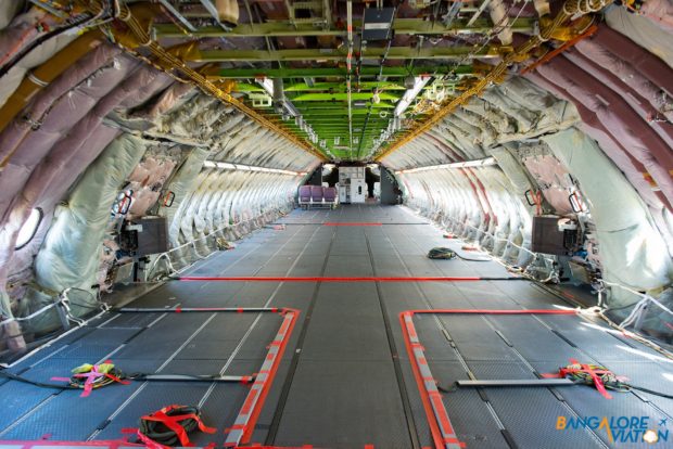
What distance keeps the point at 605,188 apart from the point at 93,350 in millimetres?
9522

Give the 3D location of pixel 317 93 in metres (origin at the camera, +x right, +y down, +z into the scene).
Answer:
(-0.49, -3.41, 9.60)

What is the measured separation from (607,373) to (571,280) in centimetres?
543

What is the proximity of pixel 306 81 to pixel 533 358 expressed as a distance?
6.87 meters

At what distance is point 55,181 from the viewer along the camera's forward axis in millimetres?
6473

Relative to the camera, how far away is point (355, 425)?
4.23 m

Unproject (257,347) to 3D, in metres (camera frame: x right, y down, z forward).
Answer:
(-1.33, 2.08, 6.22)

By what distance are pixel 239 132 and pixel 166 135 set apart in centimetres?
459

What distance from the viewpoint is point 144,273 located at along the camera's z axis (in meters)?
10.2

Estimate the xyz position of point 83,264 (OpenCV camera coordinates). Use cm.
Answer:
(-518, 81, 754)

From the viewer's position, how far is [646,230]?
686 centimetres

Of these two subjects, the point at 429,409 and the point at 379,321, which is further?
the point at 379,321

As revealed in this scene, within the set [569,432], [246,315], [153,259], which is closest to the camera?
[569,432]

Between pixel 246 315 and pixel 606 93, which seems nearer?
pixel 606 93

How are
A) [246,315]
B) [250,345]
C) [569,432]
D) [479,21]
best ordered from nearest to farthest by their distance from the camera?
[569,432] → [479,21] → [250,345] → [246,315]

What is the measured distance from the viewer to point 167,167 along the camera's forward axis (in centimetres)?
984

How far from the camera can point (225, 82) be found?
7.69 m

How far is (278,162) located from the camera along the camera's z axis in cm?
2209

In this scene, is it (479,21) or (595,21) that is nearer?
(595,21)

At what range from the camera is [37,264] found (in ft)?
23.2

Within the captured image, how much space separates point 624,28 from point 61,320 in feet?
32.1

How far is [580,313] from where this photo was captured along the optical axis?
303 inches

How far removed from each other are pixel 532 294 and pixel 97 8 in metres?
9.75
